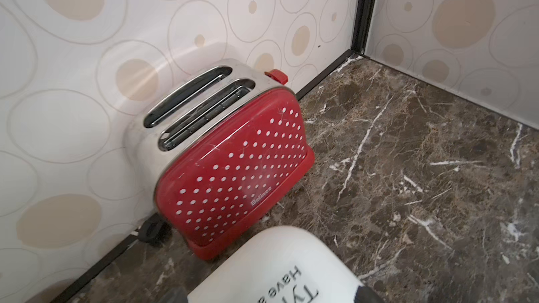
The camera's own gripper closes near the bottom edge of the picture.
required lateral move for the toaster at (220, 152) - left
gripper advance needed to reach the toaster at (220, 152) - 7.7 in
